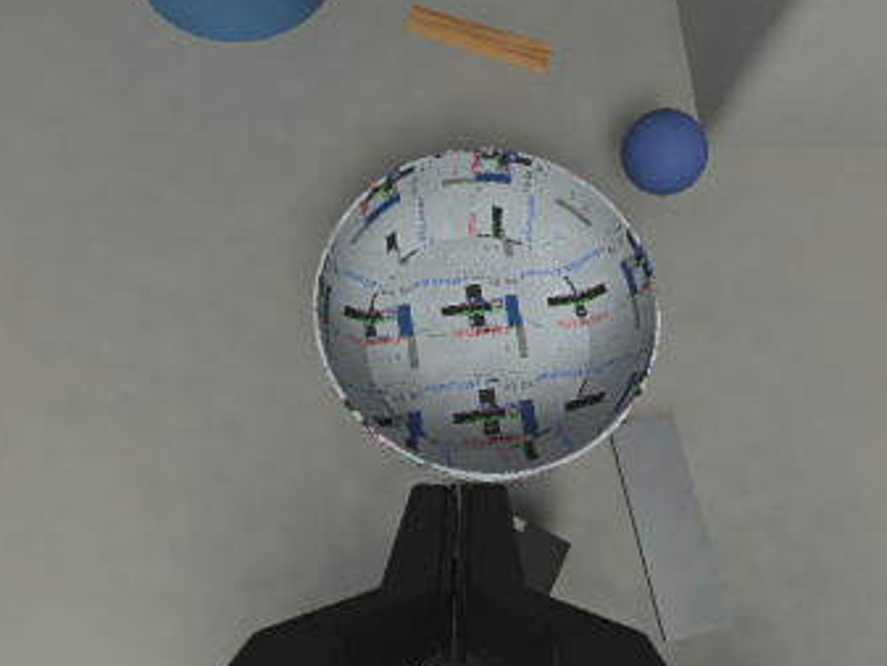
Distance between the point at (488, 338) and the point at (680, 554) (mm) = 130
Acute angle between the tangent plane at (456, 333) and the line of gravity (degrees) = 90
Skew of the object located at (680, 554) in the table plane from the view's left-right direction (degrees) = 79
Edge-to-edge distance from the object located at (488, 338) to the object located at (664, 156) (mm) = 41
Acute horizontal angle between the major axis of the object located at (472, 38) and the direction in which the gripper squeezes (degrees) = 16
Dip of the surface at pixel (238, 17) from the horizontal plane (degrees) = 90
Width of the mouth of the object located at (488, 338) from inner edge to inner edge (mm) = 140
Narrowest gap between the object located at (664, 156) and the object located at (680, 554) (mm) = 109
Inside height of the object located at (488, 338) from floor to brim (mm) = 52
